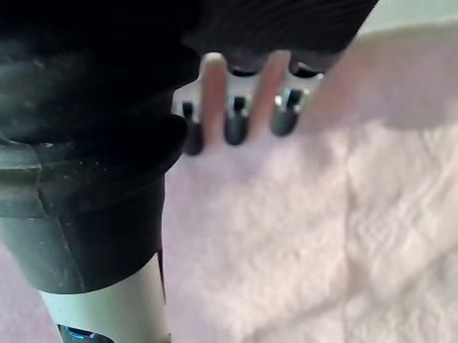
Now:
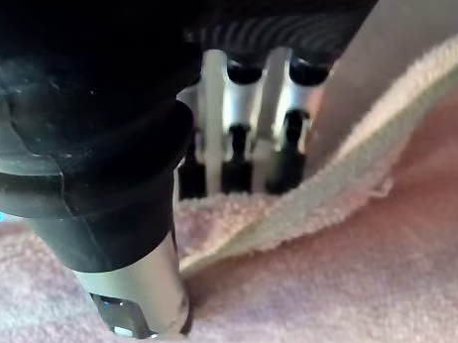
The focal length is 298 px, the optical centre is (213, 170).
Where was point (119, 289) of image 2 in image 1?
on the gripper
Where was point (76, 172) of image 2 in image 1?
on the gripper
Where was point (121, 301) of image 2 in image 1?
on the gripper
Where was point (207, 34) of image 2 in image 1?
on the gripper
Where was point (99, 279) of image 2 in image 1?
on the gripper
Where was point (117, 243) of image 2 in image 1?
on the gripper
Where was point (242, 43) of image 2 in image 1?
on the gripper
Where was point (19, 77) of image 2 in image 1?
on the gripper
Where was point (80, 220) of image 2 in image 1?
on the gripper
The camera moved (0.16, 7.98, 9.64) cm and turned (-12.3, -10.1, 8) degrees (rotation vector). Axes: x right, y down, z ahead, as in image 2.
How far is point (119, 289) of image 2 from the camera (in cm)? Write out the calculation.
In image 1: it moves with the camera, so can't triangulate
Depth by eye ≈ 7.0 cm
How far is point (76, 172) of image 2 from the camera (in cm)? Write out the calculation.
In image 1: it moves with the camera, so can't triangulate
Depth by eye ≈ 5.7 cm
